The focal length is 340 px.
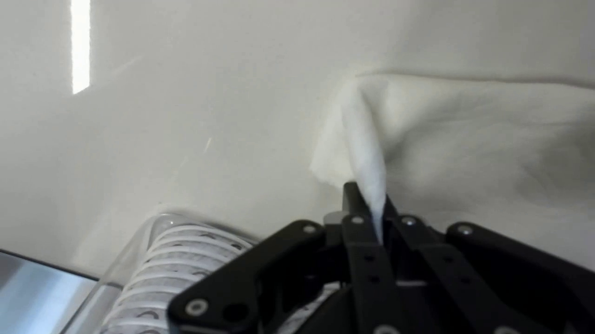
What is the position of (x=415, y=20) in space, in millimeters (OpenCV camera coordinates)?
(50, -64, 146)

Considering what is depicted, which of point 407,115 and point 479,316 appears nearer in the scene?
point 479,316

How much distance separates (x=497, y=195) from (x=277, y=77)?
0.13m

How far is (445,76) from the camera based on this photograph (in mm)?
159

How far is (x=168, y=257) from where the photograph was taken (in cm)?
20.1

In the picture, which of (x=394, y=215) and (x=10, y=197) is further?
(x=10, y=197)

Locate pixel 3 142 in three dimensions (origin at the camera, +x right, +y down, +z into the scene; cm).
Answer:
(-17.6, -1.5, 20.3)

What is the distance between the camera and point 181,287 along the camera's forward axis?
0.18m

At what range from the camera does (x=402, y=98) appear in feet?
0.52

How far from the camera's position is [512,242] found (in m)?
0.11

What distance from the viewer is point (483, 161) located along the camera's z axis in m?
0.17

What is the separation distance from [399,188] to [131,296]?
157mm

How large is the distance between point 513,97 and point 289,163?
0.11 m

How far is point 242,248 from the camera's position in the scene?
0.22 m

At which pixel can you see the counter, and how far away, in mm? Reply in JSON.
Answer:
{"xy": [223, 116], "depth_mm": 180}

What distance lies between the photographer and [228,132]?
186mm

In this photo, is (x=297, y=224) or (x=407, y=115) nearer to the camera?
(x=297, y=224)

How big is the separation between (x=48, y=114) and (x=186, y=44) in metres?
0.10
